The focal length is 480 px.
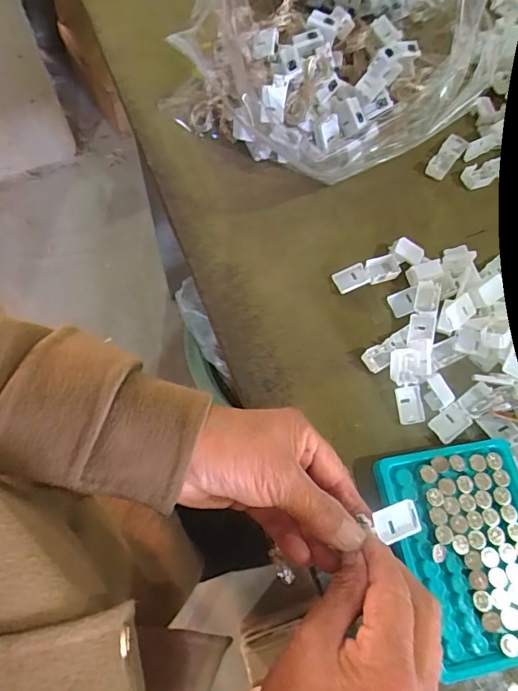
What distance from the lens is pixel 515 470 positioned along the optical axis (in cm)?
32.9

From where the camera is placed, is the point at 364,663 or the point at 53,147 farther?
the point at 53,147

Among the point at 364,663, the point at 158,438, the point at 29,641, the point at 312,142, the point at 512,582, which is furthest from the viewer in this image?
the point at 312,142

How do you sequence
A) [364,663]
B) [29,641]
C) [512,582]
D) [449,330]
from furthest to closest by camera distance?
[449,330] > [512,582] > [364,663] > [29,641]

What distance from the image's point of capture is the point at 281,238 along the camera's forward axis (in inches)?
15.74

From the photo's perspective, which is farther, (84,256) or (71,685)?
(84,256)

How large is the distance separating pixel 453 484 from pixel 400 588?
0.106 m

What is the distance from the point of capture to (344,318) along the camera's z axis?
38.0 centimetres

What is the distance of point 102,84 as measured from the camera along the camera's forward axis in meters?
1.166

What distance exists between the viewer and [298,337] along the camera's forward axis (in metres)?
0.370

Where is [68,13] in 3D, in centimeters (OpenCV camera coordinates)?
(-42.2, -73.7, 106.5)

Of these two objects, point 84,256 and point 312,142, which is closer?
point 312,142

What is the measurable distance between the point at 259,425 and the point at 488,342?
188mm

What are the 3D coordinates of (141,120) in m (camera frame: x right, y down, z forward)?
(-0.105, -0.201, 0.430)

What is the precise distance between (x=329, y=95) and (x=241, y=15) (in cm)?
9.9

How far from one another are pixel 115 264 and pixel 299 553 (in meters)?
1.026

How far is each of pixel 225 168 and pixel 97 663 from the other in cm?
36.5

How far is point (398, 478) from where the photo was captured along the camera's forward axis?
1.064 ft

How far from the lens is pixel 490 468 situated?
12.75 inches

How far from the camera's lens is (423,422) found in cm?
34.8

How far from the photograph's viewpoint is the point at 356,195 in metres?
0.425

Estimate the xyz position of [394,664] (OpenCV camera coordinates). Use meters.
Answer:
(0.058, 0.137, 0.206)

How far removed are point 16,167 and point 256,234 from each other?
101.6 centimetres
